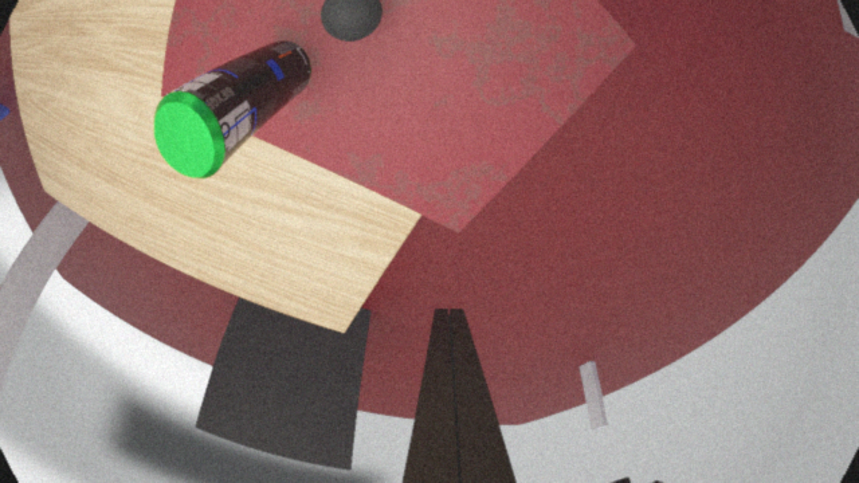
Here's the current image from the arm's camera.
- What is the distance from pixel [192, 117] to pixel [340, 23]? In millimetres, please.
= 108
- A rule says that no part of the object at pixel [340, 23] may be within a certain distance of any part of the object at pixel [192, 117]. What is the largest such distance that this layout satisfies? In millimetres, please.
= 32
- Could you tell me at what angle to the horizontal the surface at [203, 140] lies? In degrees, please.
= 0
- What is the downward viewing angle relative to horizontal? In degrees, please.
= 44
